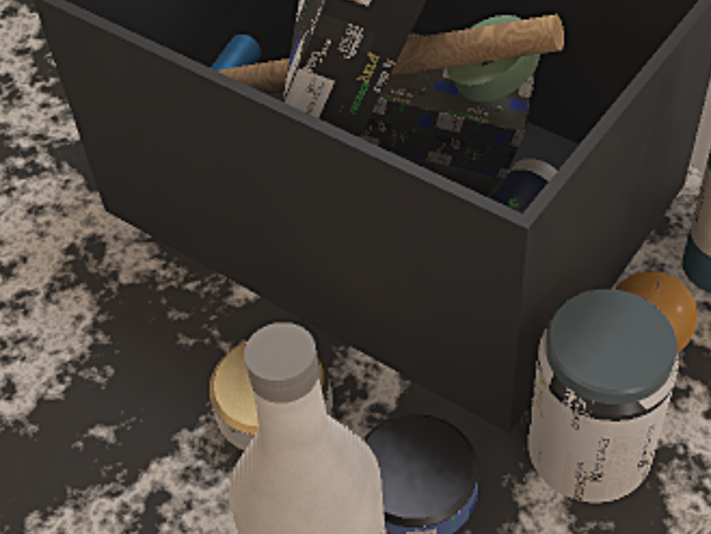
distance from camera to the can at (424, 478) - 28.2 inches
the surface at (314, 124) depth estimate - 26.4 inches
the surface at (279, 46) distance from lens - 40.5 inches
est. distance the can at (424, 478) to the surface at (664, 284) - 9.0 inches
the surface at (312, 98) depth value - 28.7 inches
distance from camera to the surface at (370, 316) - 30.8 inches
